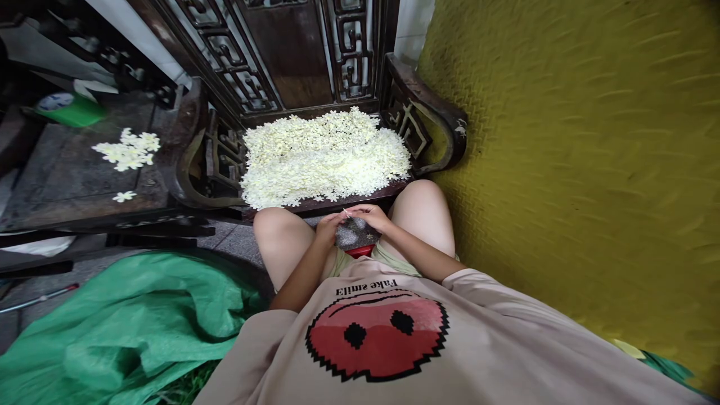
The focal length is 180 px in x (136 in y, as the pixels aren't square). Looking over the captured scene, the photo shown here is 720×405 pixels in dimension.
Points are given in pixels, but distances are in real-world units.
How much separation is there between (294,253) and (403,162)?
1.628 feet

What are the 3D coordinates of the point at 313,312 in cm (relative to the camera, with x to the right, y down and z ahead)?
(-6.1, 21.1, 25.8)

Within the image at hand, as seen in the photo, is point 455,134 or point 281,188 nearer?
point 455,134

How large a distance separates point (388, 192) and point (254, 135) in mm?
552

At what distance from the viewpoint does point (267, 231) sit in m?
0.40

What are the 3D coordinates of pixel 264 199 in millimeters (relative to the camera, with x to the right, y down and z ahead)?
(-274, -15, 537)

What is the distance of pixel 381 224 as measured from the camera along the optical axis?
1.328 feet

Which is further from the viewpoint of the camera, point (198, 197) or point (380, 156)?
point (380, 156)

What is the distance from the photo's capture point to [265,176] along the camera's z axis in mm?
508

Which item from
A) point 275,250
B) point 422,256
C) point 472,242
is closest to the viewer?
point 422,256

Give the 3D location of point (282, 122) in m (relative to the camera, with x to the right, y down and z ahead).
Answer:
(-0.263, -0.388, 0.647)

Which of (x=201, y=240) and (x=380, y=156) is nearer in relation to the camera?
(x=380, y=156)

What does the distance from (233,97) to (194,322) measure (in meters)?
0.82

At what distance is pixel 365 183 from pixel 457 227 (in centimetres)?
31.9

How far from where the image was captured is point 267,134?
0.64 metres

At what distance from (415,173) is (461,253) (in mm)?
355

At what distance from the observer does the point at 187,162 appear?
36.5 centimetres

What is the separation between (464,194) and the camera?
1.440 feet

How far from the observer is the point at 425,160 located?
1.908ft

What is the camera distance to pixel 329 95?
0.62 meters

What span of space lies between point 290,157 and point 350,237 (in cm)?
53.7

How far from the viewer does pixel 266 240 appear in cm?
40.1

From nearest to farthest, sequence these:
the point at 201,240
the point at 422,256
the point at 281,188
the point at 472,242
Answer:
the point at 422,256 → the point at 472,242 → the point at 281,188 → the point at 201,240
